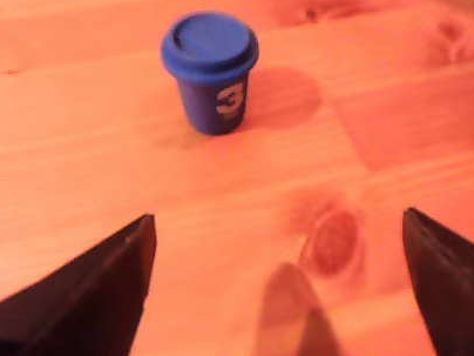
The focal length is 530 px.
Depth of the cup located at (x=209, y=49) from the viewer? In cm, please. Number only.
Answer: 17.7
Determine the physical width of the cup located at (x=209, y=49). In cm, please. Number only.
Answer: 3.0
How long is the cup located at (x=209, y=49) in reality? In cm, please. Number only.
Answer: 4.5
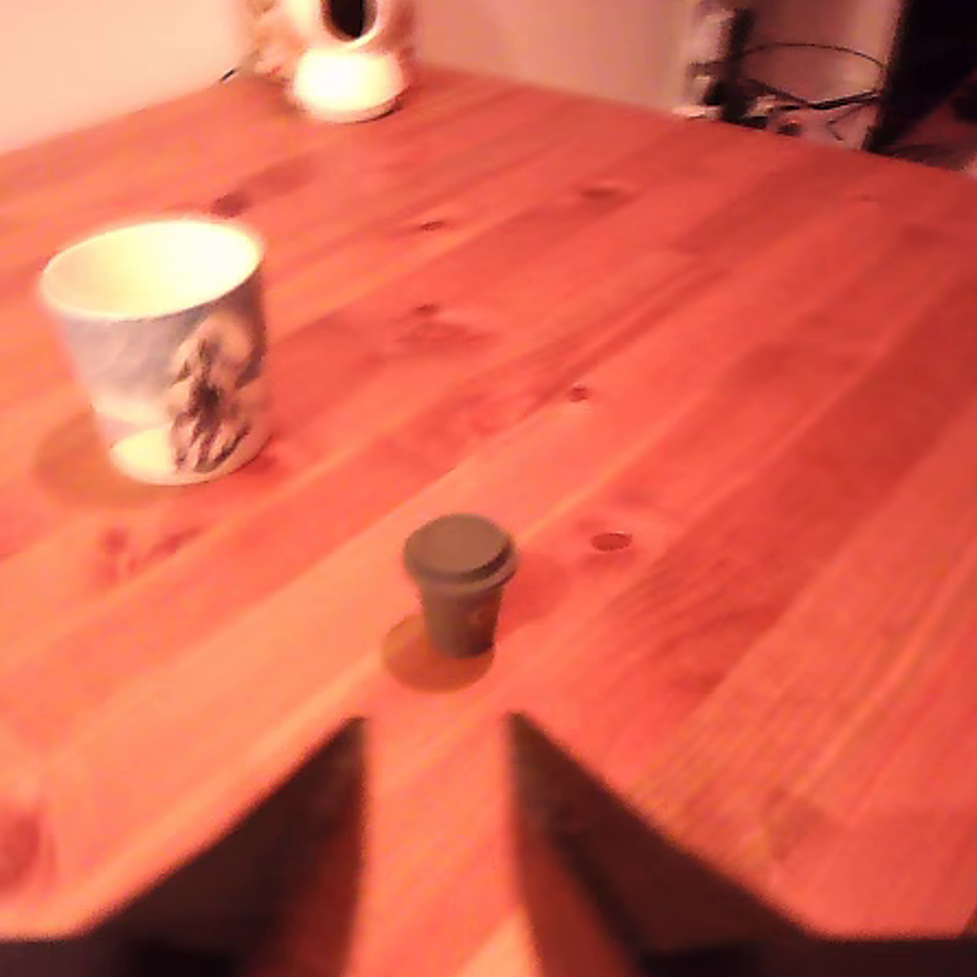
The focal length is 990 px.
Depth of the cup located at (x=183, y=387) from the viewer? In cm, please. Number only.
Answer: 37.8
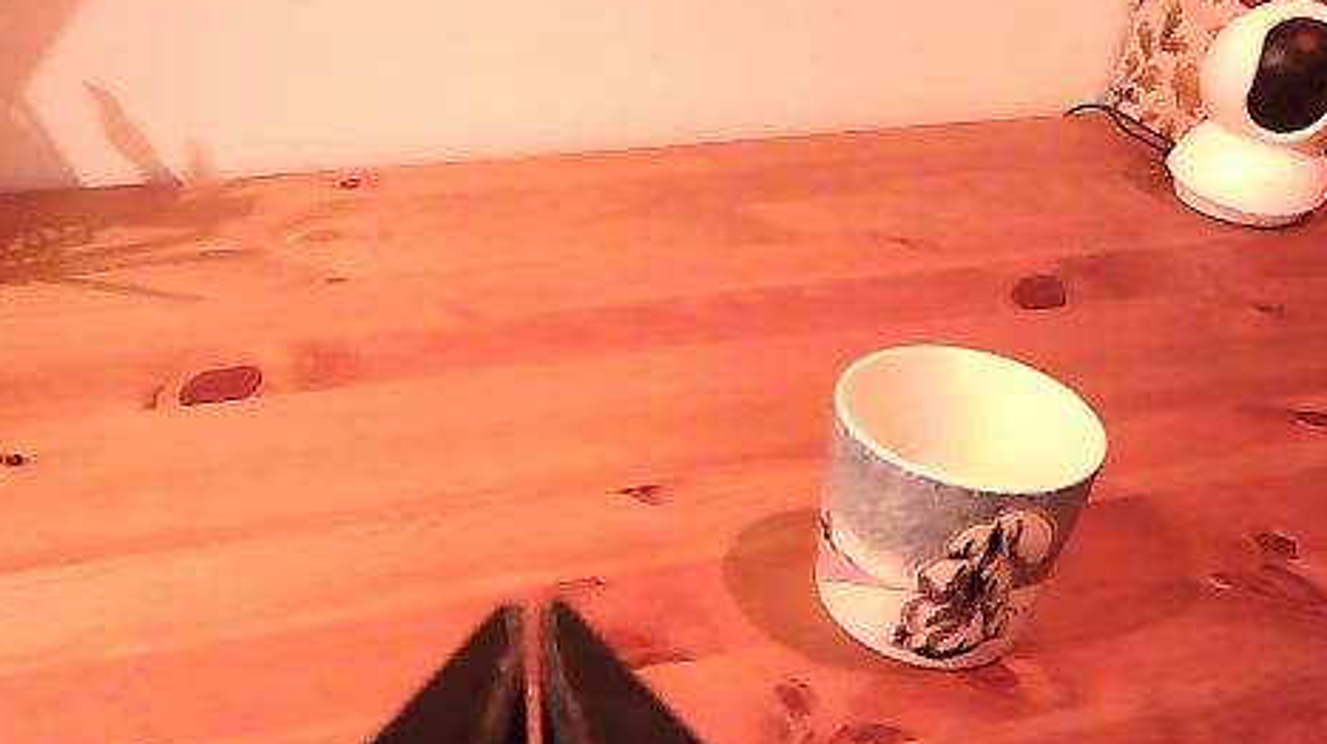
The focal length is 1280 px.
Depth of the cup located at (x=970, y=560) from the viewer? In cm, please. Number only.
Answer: 40.2
